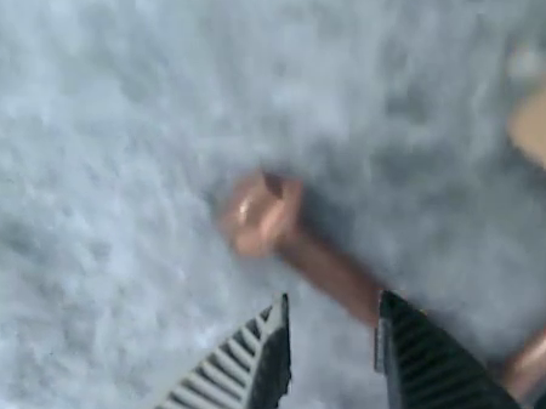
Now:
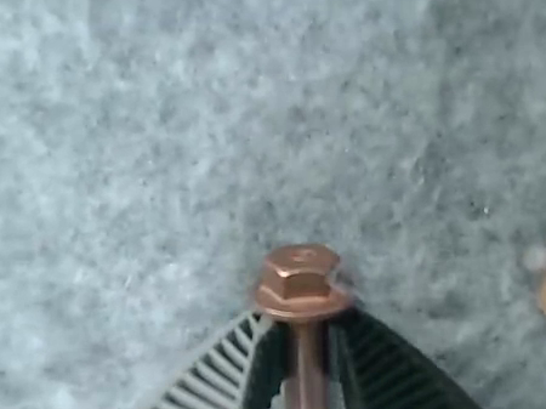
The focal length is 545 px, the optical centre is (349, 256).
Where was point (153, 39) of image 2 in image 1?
out of view
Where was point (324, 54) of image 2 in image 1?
out of view
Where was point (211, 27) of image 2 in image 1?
out of view
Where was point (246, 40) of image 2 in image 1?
out of view
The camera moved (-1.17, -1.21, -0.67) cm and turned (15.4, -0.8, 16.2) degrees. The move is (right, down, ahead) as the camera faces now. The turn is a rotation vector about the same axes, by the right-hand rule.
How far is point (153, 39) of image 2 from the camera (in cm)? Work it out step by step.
In image 1: out of view, so can't triangulate
Estimated depth ≈ 10.5 cm
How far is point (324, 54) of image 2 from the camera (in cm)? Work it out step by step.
In image 1: out of view, so can't triangulate
Estimated depth ≈ 10.7 cm
